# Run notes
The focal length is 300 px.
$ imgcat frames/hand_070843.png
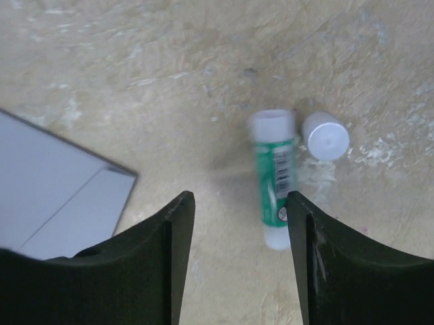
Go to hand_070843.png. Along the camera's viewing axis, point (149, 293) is 3.0 in out.
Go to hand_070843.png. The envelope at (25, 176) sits 7.3 in from the camera.
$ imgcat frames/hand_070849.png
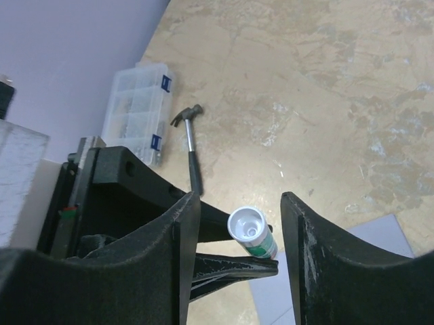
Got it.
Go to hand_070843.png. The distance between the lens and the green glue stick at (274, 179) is 5.7 in.
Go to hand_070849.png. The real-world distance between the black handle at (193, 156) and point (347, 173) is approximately 10.2 in.
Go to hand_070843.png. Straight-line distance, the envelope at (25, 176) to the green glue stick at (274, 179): 5.8 in.
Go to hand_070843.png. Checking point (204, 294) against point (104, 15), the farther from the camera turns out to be point (204, 294).
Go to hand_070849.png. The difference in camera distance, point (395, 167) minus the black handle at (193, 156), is -6.3 in.
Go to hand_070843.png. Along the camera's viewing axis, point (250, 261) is 7.5 in out.
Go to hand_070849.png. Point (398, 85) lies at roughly 15.3 in from the camera.
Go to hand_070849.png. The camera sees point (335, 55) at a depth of 17.5 in.
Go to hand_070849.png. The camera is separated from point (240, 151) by 19.3 in.
